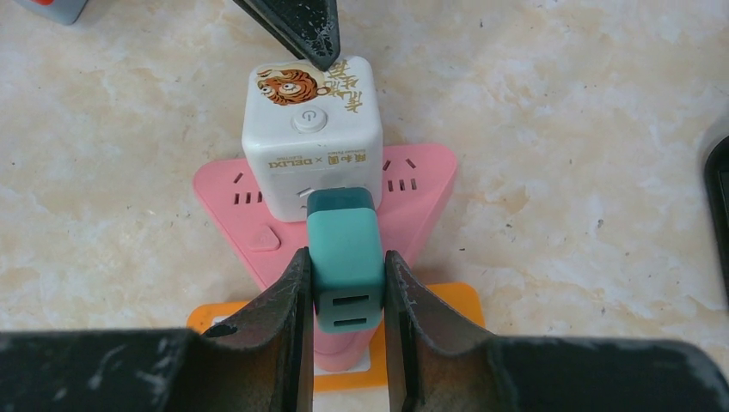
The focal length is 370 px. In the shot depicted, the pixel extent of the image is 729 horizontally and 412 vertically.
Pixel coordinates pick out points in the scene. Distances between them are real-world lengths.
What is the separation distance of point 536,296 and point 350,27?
218 millimetres

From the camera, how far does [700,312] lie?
234 millimetres

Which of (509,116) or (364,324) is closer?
(364,324)

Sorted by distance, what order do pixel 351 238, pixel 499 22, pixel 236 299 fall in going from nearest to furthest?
pixel 351 238, pixel 236 299, pixel 499 22

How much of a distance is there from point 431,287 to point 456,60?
0.16 meters

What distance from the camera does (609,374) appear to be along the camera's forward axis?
33 mm

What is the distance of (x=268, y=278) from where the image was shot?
0.18 meters

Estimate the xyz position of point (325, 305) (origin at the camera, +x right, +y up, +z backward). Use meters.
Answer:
(-0.014, -0.033, -0.128)

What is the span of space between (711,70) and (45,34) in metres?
0.46

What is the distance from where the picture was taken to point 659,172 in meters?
0.24

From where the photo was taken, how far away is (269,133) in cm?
14.5

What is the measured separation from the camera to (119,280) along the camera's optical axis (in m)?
0.23

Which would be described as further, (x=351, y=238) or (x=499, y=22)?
(x=499, y=22)

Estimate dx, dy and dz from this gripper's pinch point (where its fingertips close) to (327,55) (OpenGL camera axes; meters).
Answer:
(-0.012, 0.086, -0.008)

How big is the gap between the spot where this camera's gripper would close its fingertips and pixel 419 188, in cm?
6.8

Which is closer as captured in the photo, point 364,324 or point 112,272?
point 364,324

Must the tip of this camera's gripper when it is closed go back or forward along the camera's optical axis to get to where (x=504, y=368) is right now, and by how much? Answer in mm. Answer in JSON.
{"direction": "back", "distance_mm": 114}

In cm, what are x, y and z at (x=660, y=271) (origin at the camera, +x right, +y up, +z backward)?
(19.1, -4.1, -23.7)

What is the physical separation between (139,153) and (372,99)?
178 millimetres

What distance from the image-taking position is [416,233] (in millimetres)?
187

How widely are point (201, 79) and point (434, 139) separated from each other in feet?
0.53

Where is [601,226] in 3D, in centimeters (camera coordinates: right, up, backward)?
(15.4, -1.1, -24.0)

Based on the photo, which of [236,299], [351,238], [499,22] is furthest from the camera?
[499,22]

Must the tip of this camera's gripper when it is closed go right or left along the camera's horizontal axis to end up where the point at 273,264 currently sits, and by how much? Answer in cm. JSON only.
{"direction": "left", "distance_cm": 4.1}

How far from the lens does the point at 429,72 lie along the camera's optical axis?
0.829 feet

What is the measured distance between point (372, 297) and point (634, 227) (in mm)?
207

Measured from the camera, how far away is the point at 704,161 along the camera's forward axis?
24.6 cm
